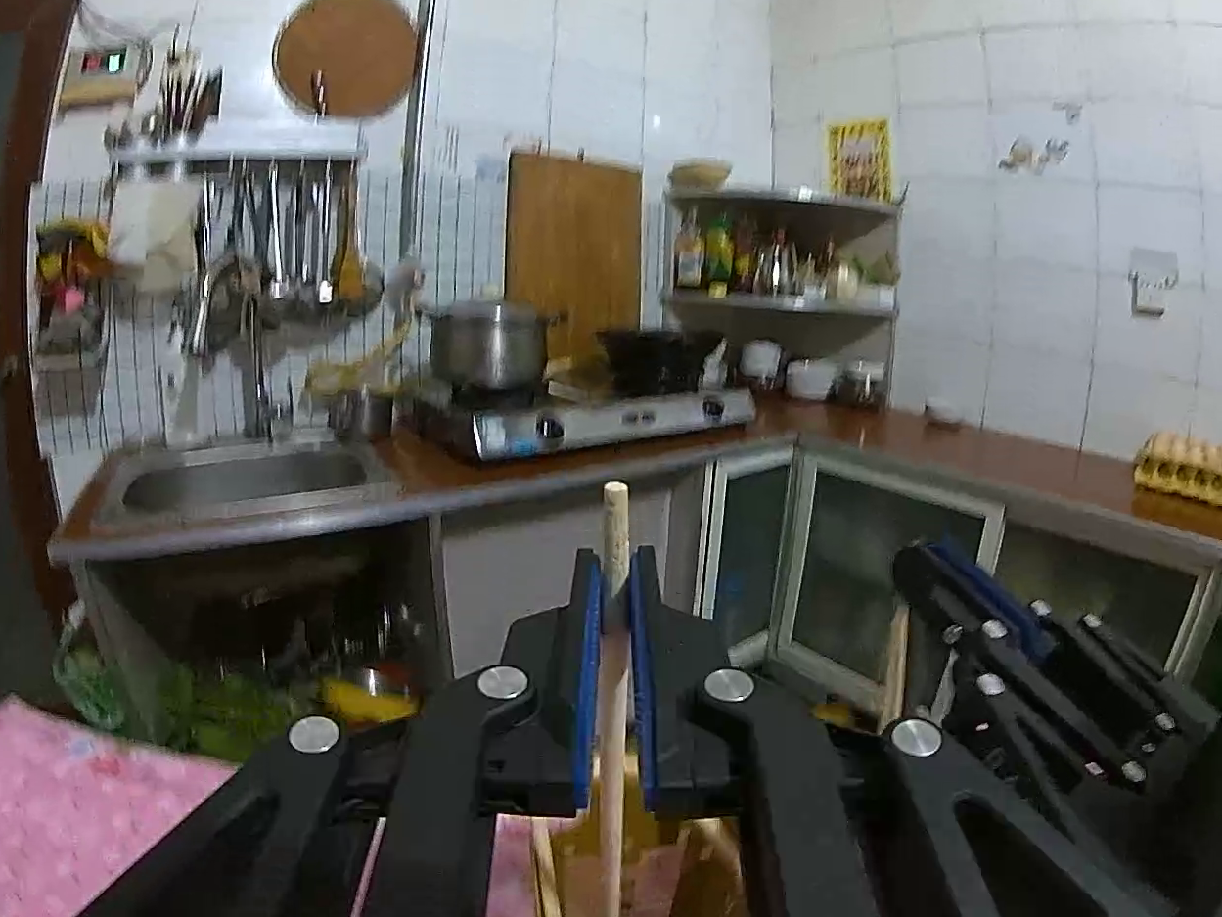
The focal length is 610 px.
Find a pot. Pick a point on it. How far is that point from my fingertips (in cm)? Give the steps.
Where the fingertips would meet: at (611, 576), depth ≈ 13.1 cm
Pot: at (491, 344), depth ≈ 114.5 cm
Ahead = object depth - fingertip depth = 114.5 - 13.1 = 101.4 cm
Right of the fingertips ≈ -23.4 cm
Down from the fingertips ≈ -17.8 cm
Straight-line distance = sqrt(ahead^2 + right^2 + down^2) = sqrt(101.4^2 + (-23.4)^2 + (-17.8)^2) = 105.6 cm
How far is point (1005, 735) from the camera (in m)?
0.102
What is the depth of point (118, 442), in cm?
101.7
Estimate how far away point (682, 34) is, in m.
1.710
